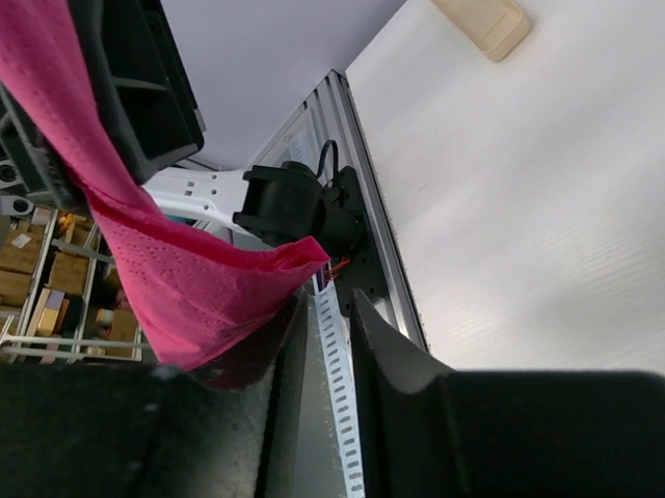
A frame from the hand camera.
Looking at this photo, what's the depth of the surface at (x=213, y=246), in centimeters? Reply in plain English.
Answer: From the viewpoint of this photo, the surface at (x=213, y=246) is 12.1 cm away.
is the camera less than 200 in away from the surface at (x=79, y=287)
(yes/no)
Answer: Yes
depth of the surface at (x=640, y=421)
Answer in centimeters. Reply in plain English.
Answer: The camera is separated from the surface at (x=640, y=421) by 3.1 cm.
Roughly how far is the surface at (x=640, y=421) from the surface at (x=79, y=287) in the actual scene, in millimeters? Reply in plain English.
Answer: A string stretched from the surface at (x=640, y=421) to the surface at (x=79, y=287) would measure 4076 mm.
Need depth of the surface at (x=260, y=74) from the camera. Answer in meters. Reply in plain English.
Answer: In camera coordinates, the surface at (x=260, y=74) has a depth of 0.651 m.
